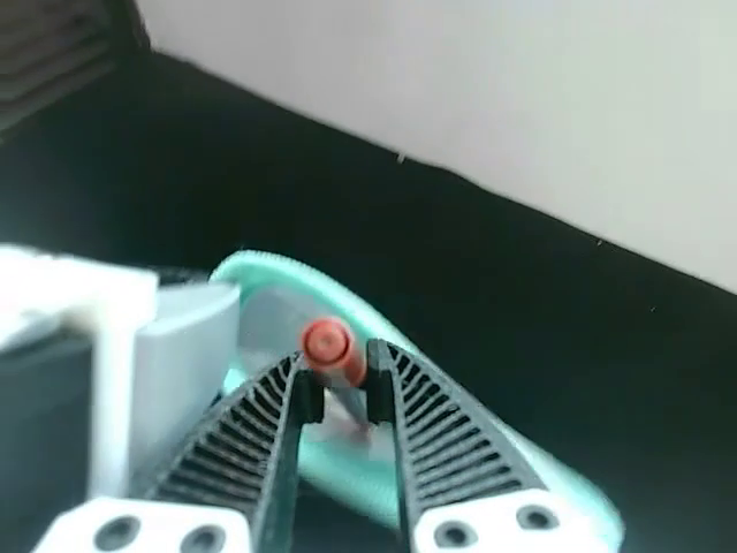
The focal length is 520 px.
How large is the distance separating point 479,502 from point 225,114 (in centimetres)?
51.4

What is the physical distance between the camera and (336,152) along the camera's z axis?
0.481m

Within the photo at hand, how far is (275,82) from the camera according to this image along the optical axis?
1.638 feet

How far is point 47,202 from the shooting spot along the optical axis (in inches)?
18.14

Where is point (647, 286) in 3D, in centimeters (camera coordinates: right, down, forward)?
(19.3, 0.7, 37.7)

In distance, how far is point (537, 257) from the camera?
0.397 m

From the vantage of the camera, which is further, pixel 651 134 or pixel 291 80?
pixel 291 80

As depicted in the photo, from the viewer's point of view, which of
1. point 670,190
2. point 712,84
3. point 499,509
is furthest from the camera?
point 670,190

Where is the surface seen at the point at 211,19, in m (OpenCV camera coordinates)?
(-0.158, -0.240, 0.487)

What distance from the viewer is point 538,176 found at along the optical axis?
0.390 metres

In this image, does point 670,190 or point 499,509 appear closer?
point 499,509

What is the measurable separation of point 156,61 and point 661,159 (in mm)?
529

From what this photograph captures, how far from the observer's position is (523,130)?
0.367 metres

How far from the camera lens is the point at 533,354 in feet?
1.155

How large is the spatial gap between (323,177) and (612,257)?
0.247 metres

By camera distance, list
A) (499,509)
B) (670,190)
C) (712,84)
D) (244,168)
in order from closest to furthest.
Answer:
(499,509)
(712,84)
(670,190)
(244,168)

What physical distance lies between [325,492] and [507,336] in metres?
0.157

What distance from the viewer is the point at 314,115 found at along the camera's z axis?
501 millimetres

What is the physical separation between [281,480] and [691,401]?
320mm

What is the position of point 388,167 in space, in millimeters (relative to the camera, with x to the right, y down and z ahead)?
(7, -97, 464)

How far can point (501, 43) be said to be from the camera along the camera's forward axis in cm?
32.7

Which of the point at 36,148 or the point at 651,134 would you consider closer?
the point at 651,134

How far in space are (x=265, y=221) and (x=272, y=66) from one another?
6.19 inches
